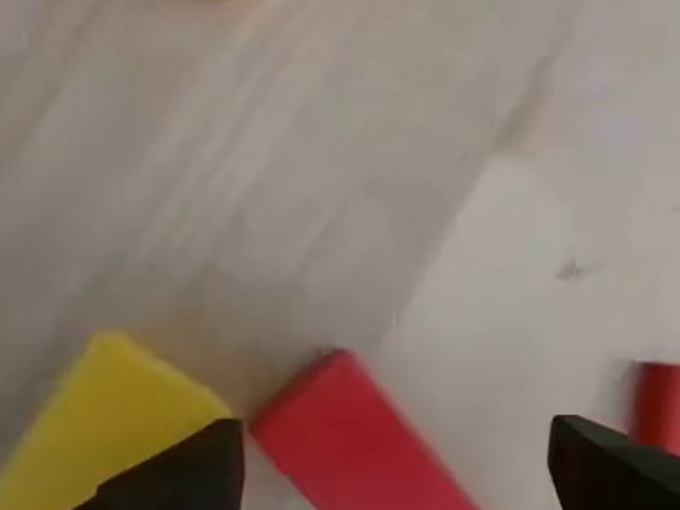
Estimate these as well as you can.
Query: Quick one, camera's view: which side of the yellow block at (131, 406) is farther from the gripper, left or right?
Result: left
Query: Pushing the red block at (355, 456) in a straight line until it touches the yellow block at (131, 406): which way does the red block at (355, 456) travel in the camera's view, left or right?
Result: left
